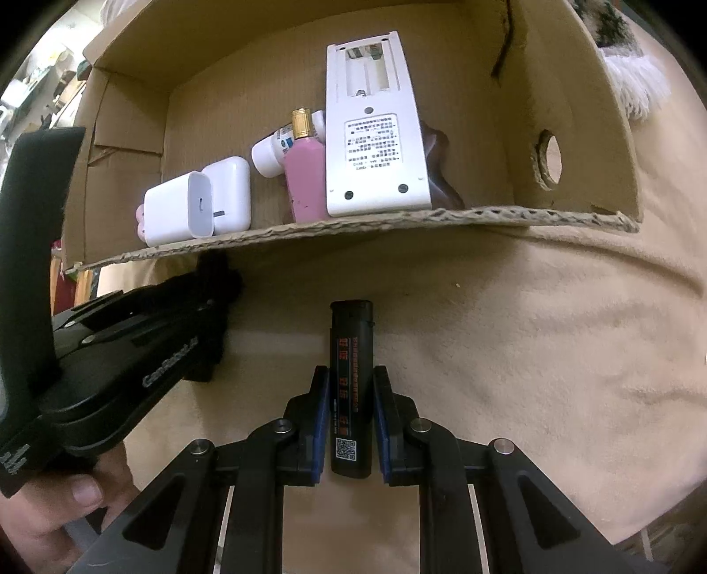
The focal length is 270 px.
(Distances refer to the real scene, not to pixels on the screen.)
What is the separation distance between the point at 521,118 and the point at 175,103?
281 millimetres

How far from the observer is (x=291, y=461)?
6.8 cm

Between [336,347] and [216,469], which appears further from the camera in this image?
[336,347]

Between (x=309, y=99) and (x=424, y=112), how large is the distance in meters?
0.074

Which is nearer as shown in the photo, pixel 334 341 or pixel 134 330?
pixel 134 330

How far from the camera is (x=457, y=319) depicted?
0.119 m

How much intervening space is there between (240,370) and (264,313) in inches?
1.48

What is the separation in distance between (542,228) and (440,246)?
58 mm

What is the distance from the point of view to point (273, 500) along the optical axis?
0.162 ft

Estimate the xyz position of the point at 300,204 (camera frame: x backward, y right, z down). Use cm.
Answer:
(-12.6, -2.5, -5.0)

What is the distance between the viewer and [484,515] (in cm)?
5.2

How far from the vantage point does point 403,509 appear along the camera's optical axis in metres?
0.111

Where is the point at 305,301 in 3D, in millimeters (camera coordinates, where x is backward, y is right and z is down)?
(-142, -25, -2)

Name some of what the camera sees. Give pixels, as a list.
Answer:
- box [574, 102]

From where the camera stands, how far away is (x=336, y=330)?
0.380 feet

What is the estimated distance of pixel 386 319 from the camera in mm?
128

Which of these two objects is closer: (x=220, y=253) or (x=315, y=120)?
(x=315, y=120)

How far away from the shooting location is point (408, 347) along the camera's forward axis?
12.4 centimetres
